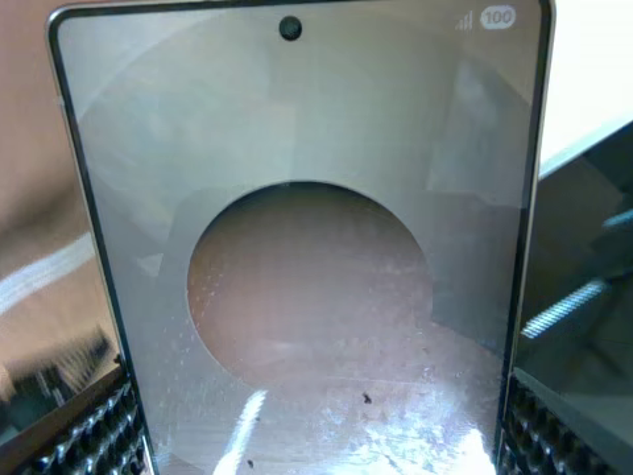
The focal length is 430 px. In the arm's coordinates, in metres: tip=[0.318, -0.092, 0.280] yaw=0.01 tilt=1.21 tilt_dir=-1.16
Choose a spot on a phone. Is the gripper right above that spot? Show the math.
Phone: pixel (305, 132)
Where the gripper would land: (326, 389)
Offset right in the picture: about 0.033 m (measured in the arm's xy plane; from this camera angle, the point appears left of the landing spot)
Offset up in the picture: about 0.028 m
Picture right, in the arm's axes = (cos(yaw), sin(yaw)) = (cos(0.01), sin(0.01)) = (1.000, 0.010)
Picture up, in the arm's axes = (-sin(yaw), cos(yaw)) = (-0.010, 1.000)
Move = offset right * picture right + offset up * picture up = 0.033 * (1.000, 0.010) + 0.028 * (-0.010, 1.000) = (0.033, 0.028) m
Target = tip + move = (0.318, -0.092) + (0.033, 0.028) = (0.351, -0.064) m
Distance to move = sqrt(0.033^2 + 0.028^2) = 0.043 m
Lined up (within 0.02 m)? 0.043 >= 0.02, so no
